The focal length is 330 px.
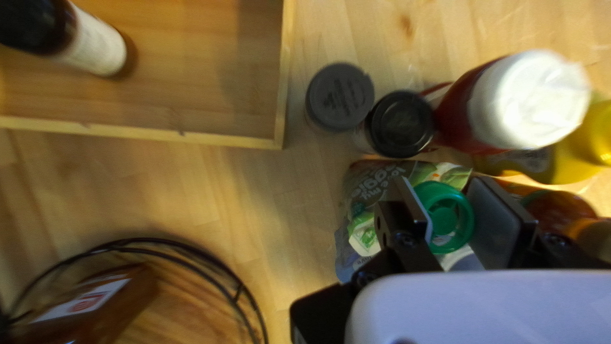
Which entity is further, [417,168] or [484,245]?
[417,168]

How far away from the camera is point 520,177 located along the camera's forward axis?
1.060ft

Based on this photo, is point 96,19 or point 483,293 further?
point 96,19

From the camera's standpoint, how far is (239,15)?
30.2 cm

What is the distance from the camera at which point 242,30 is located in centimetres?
30.4

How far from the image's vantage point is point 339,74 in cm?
21.0

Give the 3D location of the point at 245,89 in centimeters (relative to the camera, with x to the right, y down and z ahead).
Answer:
(-5.4, -8.2, 31.0)

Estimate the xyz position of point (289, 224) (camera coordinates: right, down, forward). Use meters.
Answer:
(-0.014, 0.047, 0.337)

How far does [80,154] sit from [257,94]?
18.2cm

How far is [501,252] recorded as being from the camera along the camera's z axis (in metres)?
0.128

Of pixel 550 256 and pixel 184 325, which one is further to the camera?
pixel 184 325

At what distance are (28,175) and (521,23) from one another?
19.48 inches

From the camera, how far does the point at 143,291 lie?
0.922 feet

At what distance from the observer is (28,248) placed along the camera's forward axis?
1.095 ft

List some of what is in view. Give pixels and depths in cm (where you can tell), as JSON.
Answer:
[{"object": "black-lidded jar", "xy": [401, 125], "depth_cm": 21.9}, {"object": "wire rack", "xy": [203, 305]}]

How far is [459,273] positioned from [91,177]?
34.7 centimetres

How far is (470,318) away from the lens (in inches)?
2.77

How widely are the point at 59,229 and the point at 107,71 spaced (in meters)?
0.169
